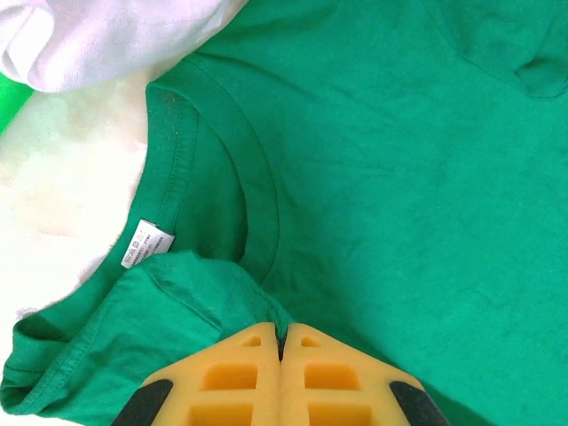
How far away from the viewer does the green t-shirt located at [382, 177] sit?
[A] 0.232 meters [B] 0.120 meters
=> [A] 0.232 meters
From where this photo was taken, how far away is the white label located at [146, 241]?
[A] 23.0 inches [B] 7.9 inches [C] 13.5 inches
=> [B] 7.9 inches
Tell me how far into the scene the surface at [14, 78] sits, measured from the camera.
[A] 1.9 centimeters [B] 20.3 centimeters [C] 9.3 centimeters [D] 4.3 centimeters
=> [C] 9.3 centimeters
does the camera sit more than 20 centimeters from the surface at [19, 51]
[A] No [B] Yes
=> [A] No
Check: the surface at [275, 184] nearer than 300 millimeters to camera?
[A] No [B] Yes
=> [B] Yes
